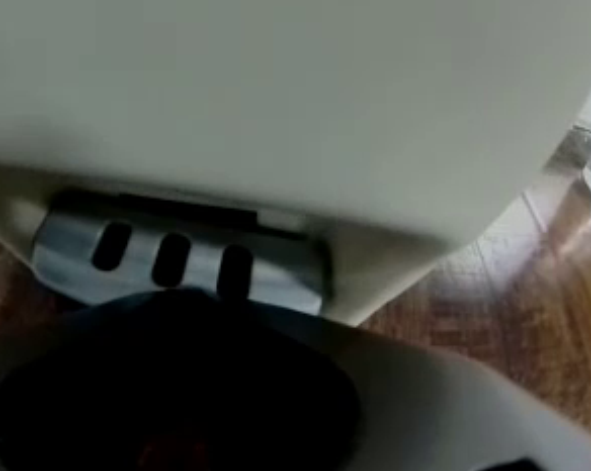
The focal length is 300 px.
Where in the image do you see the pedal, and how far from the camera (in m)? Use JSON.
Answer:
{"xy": [173, 253], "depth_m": 0.099}

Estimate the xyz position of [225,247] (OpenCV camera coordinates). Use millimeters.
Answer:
(-22, 5, 102)

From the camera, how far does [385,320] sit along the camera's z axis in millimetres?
125

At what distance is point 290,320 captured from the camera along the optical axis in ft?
0.344

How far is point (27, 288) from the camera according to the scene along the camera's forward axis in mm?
94

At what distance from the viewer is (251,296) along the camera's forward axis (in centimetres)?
10.5

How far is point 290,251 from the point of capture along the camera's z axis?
0.355 feet

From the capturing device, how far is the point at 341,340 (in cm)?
10.1

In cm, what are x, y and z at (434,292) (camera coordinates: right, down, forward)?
(5.8, 2.5, 13.7)

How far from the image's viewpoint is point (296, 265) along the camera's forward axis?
0.357ft

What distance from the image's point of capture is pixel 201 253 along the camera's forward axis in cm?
10.0
